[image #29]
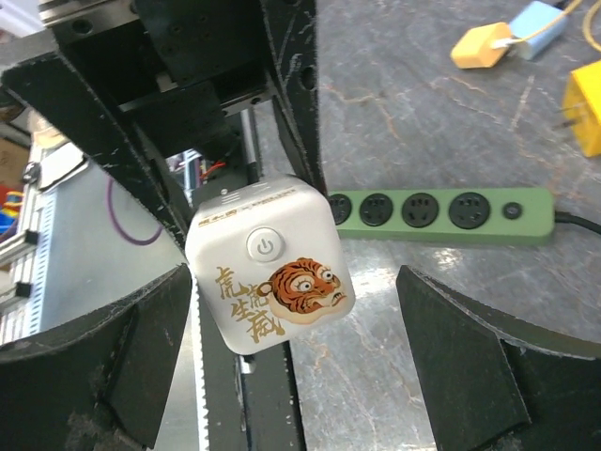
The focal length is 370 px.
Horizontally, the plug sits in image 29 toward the right.
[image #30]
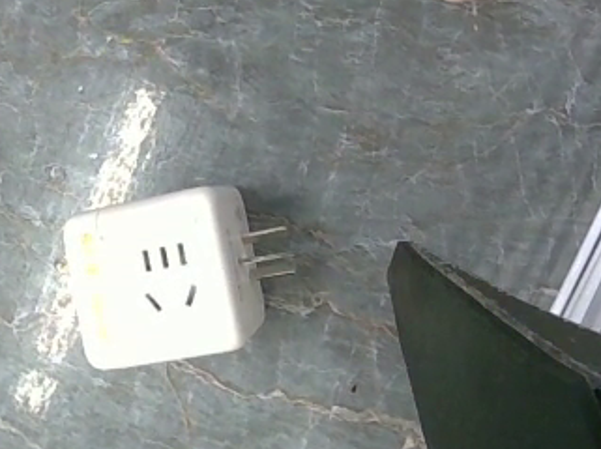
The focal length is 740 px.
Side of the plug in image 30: left.
